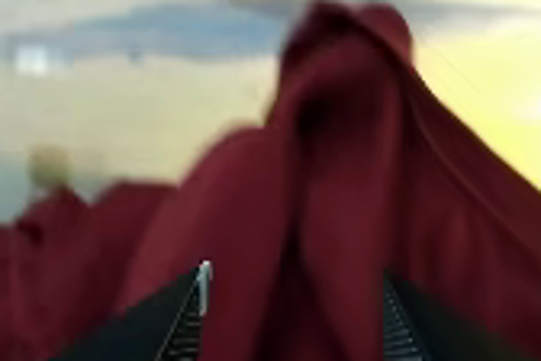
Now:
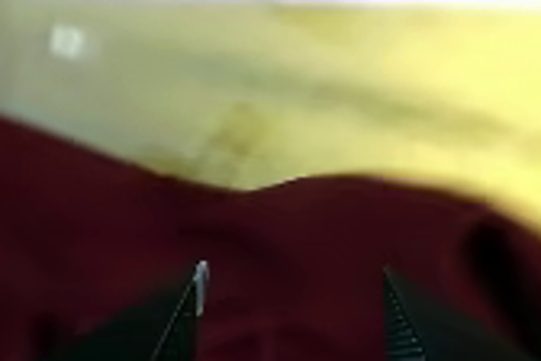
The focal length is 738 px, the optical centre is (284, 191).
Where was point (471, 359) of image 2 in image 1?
on the gripper
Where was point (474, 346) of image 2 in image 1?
on the gripper
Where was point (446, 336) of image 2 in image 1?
on the gripper
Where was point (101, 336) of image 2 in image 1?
on the gripper
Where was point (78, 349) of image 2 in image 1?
on the gripper
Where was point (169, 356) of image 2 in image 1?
on the gripper
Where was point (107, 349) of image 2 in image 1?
on the gripper
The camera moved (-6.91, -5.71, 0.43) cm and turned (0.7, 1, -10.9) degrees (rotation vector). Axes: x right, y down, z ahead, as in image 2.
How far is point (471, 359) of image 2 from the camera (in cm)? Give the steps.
In image 1: it moves with the camera, so can't triangulate
Depth by eye ≈ 14.1 cm
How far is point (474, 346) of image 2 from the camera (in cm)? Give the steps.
In image 1: it moves with the camera, so can't triangulate
Depth by eye ≈ 14.7 cm
